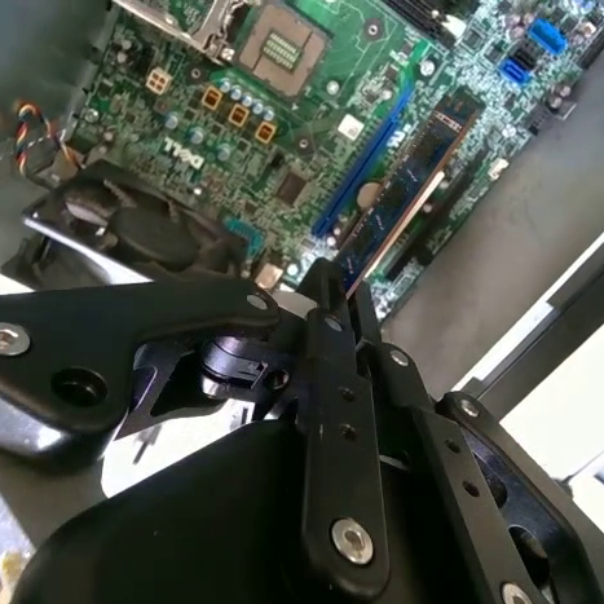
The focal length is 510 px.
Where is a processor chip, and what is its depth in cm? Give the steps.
Pixel: (283, 48)
Edges: (252, 30), (314, 68)
Apparent size = √((314 - 252)² + (68 - 30)²) = 73 px
Real size ≈ 4.0 cm
Distance from the camera = focal length · real size / apparent size = 510 · 4.0 / 73 = 27.9 cm
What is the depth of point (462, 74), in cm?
30.3
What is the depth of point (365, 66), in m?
0.300
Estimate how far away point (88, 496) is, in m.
0.067
